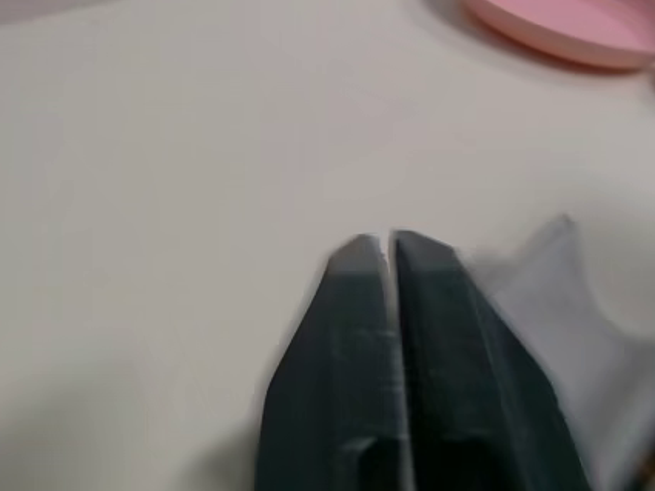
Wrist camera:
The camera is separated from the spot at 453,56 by 16.1 inches.
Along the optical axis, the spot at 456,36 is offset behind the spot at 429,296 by 14.1 inches.
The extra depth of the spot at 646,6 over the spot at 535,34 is 3.2 inches.
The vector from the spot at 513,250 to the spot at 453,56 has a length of 7.8 inches.
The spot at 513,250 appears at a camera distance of 10.3 inches.
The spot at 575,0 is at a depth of 20.7 inches.
